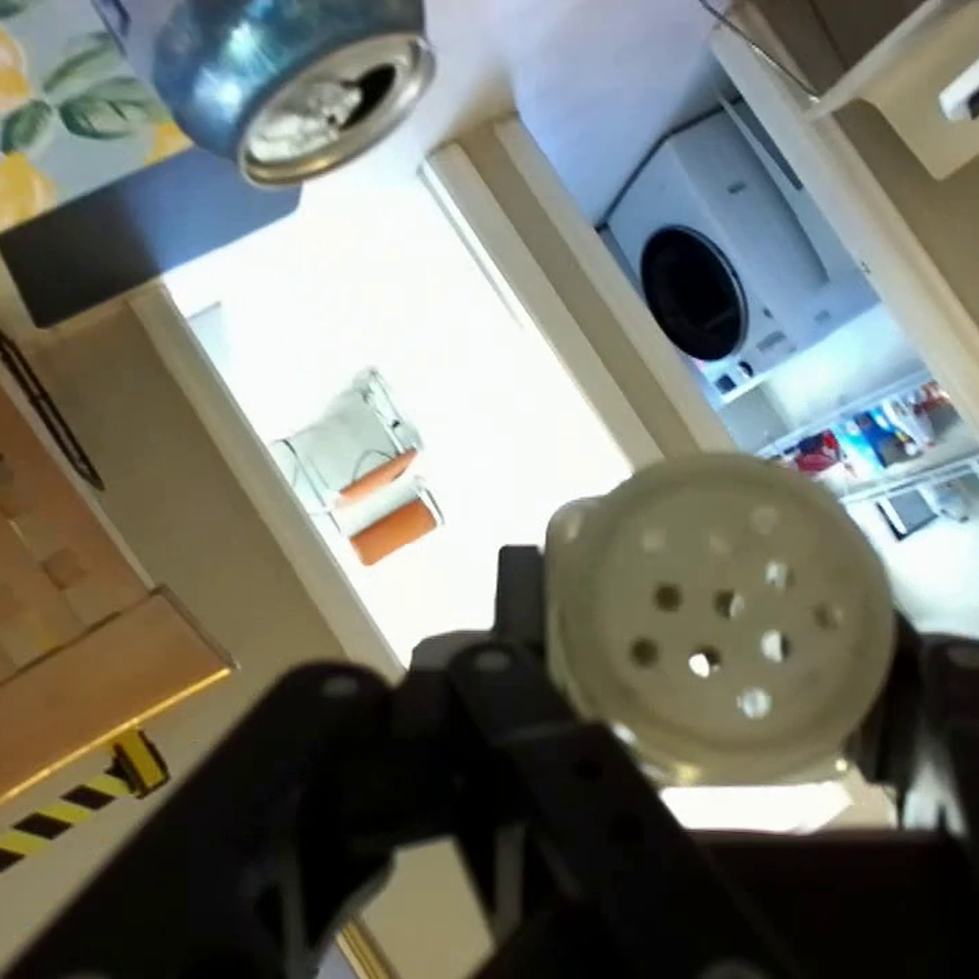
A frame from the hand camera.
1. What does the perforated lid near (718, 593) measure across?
I'd put it at 0.046 m.
